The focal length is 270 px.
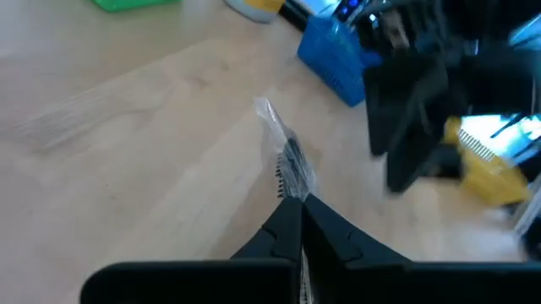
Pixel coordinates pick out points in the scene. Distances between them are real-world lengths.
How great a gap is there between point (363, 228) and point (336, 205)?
1.29 inches

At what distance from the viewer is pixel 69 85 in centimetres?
19.1

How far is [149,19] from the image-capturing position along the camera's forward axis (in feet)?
0.931

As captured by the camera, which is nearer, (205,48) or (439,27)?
(439,27)

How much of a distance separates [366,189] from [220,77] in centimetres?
19.8

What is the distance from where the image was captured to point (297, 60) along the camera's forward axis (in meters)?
0.409

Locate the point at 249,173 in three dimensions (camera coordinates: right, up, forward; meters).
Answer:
(-0.019, -0.015, 0.227)

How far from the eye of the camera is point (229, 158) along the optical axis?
0.740 ft

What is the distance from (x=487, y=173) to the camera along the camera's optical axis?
42.2cm

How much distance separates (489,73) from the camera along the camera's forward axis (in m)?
0.203

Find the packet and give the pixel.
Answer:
(292,165)

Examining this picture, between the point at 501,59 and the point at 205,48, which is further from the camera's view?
the point at 205,48

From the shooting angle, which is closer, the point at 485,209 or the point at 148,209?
the point at 148,209

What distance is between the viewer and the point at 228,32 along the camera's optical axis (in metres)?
0.353

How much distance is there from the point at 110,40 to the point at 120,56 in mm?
20

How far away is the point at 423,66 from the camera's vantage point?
0.184 metres

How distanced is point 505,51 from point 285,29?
333mm

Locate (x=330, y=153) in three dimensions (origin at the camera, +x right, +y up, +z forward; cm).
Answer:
(6.4, 0.2, 30.6)
